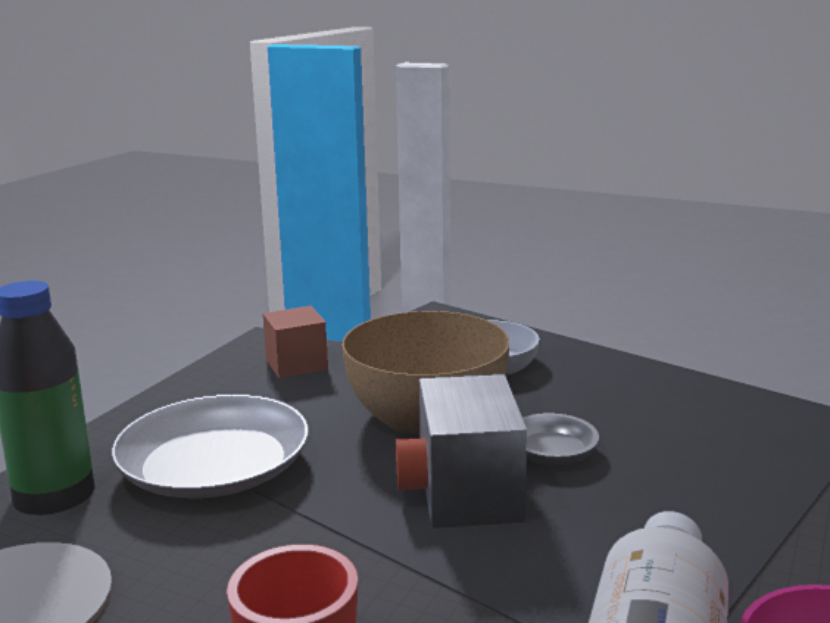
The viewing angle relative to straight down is 69°.
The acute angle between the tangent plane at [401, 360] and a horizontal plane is 62°.
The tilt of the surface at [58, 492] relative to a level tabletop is 89°.
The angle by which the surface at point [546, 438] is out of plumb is 88°.
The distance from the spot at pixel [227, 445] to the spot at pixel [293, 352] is 5.1 inches.
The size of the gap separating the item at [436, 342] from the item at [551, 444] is 0.9 inches.
